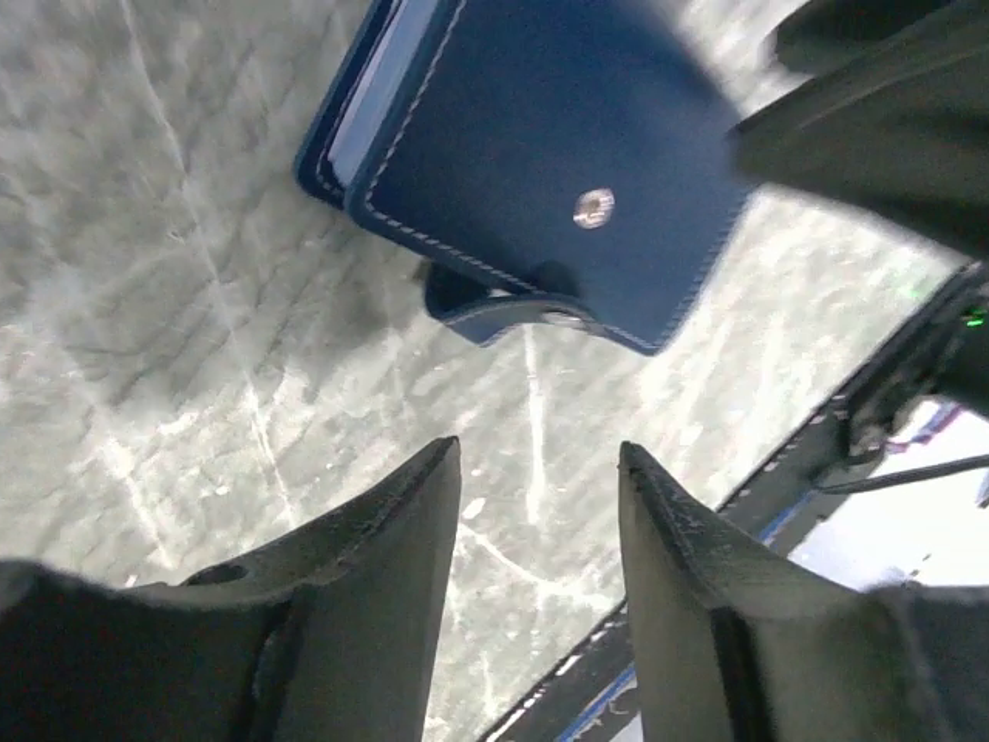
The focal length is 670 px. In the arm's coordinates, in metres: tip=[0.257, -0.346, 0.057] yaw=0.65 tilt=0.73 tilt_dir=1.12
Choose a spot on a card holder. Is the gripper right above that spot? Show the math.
Card holder: pixel (527, 158)
Going straight down, the gripper lands at: (435, 363)
Error right in the picture ≈ 0.013 m
Error up in the picture ≈ 0.058 m
Picture right, in the arm's axes = (cos(yaw), sin(yaw)) = (cos(0.65), sin(0.65)) = (0.796, 0.605)
Picture up, in the arm's axes = (-sin(yaw), cos(yaw)) = (-0.605, 0.796)
Move = error right * picture right + error up * picture up = 0.013 * (0.796, 0.605) + 0.058 * (-0.605, 0.796) = (-0.025, 0.054) m
Goal = tip + move = (0.257, -0.346) + (-0.025, 0.054) = (0.232, -0.292) m
Length of the move = sqrt((-0.025)^2 + 0.054^2) = 0.060 m
Lined up (within 0.02 m)? 0.060 >= 0.02, so no
